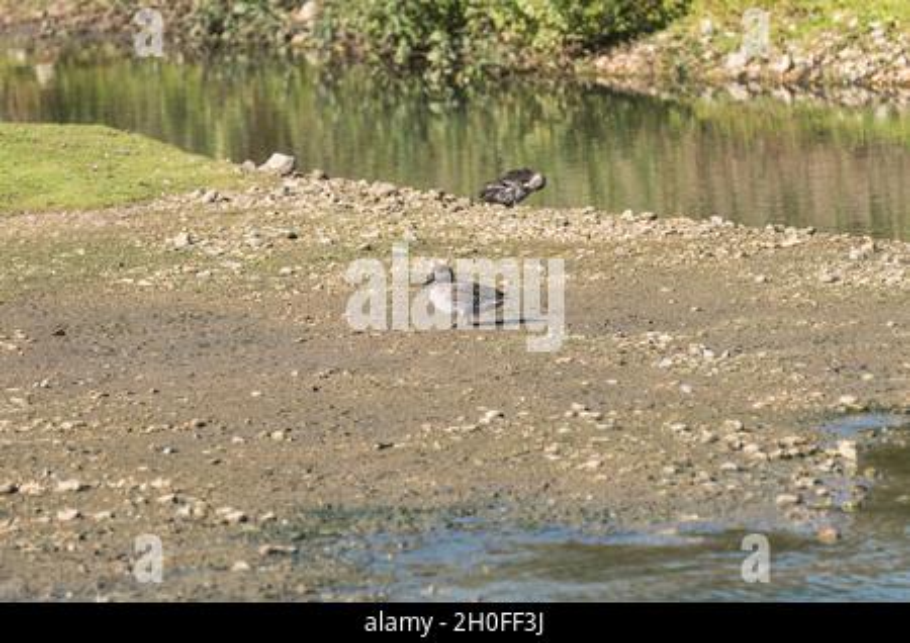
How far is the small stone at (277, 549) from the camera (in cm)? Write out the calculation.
Edges: (258, 549), (297, 548)
Real size ≈ 26.0 cm
Apparent size = √((297 - 258)² + (549 - 548)²) = 39 px
Focal length ≈ 2270 px
Depth = focal length × real size / apparent size = 2270 × 26.0 / 39 = 1513.3 cm
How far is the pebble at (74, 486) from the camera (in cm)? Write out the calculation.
Edges: (55, 487), (88, 485)
Real size ≈ 25.4 cm
Apparent size = √((88 - 55)² + (487 - 485)²) = 33 px
Depth = focal length × real size / apparent size = 2270 × 25.4 / 33 = 1747.2 cm
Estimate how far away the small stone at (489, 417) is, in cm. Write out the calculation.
Edges: (477, 420), (503, 412)
Real size ≈ 22.1 cm
Apparent size = √((503 - 477)² + (420 - 412)²) = 27 px
Depth = focal length × real size / apparent size = 2270 × 22.1 / 27 = 1858.0 cm
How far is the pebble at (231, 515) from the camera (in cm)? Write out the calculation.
Edges: (215, 513), (247, 519)
Real size ≈ 23.1 cm
Apparent size = √((247 - 215)² + (519 - 513)²) = 33 px
Depth = focal length × real size / apparent size = 2270 × 23.1 / 33 = 1589.0 cm
